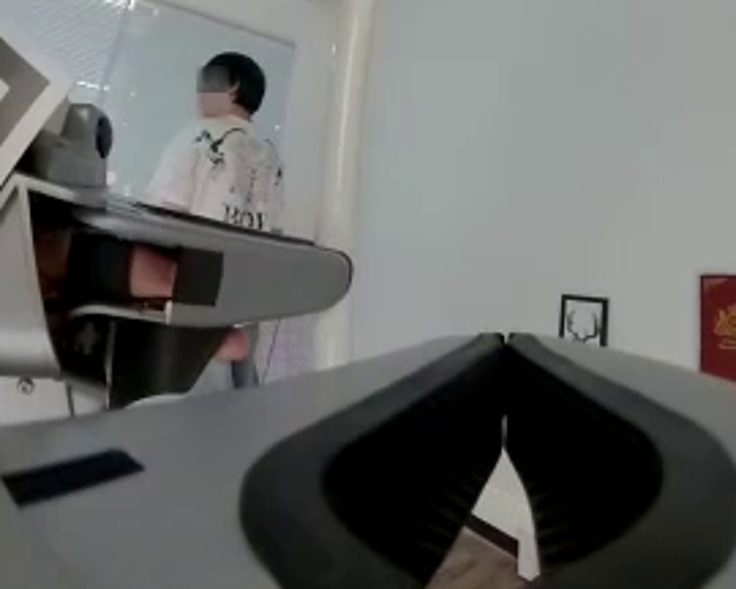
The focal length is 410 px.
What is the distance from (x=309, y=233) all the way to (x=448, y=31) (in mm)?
1634

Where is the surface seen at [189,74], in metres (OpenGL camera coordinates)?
(-1.153, 1.203, -2.304)

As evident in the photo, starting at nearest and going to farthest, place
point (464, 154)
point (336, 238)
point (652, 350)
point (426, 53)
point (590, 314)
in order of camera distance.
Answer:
point (336, 238)
point (652, 350)
point (590, 314)
point (464, 154)
point (426, 53)

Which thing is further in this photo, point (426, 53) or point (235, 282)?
point (426, 53)

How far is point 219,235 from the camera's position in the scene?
0.15 m

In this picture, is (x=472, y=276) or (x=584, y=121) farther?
(x=472, y=276)

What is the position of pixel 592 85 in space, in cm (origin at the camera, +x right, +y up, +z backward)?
(62.2, 56.7, -93.7)

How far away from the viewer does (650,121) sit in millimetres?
805

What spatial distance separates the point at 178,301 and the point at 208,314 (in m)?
0.01

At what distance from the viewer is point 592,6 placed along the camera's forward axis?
884mm

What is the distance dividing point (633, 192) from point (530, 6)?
31.11 inches

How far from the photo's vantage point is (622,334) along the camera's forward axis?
38.18 inches

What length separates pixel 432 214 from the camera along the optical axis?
1.65 metres

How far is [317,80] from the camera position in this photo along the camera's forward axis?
263.4 cm

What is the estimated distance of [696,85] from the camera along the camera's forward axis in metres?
0.68

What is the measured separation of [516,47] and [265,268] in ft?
4.62

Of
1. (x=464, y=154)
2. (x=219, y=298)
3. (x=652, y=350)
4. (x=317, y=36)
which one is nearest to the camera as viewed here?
(x=219, y=298)

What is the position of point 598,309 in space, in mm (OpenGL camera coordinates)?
(601, -74, -1026)

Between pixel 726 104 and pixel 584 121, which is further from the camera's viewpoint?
pixel 584 121

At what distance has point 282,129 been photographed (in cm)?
262.2

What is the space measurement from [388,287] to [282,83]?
1.60 meters

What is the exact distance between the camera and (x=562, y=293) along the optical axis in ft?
3.69

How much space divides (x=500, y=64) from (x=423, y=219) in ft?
2.33
